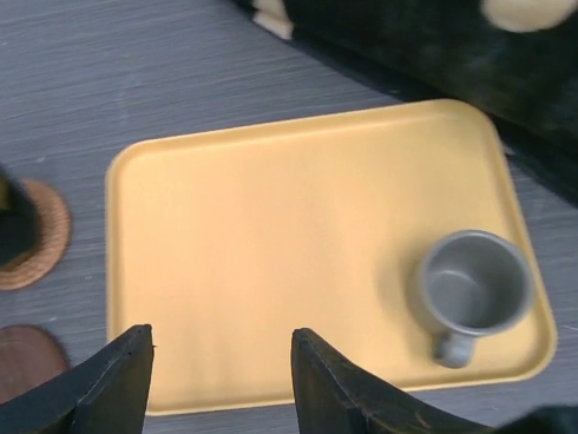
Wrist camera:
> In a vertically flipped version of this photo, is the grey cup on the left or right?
right
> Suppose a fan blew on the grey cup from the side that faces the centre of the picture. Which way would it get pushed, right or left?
right
